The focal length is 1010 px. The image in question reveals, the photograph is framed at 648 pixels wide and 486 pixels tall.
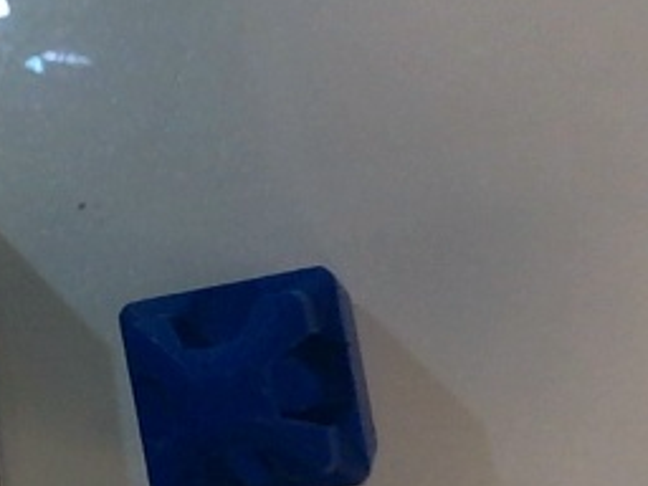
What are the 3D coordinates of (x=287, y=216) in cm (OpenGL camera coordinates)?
(-0.9, 0.6, -25.1)

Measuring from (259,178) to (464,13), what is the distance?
6.3 centimetres

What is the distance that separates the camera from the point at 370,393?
0.803ft

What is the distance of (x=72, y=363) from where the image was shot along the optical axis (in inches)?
9.86

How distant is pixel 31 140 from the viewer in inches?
10.12

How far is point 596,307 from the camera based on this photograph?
24.4 centimetres

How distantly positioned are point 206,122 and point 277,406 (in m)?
0.105

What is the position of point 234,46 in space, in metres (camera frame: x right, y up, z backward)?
(-0.022, 0.047, -0.256)

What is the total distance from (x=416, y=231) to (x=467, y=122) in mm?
29

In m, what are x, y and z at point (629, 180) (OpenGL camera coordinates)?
(0.073, 0.014, -0.246)

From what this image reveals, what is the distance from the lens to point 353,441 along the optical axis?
0.171m

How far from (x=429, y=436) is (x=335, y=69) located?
9.2 centimetres

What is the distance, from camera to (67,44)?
25.9cm

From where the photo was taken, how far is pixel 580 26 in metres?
0.251

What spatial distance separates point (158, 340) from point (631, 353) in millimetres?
124

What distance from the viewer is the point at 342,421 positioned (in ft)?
0.564

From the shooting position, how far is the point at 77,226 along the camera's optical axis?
254mm
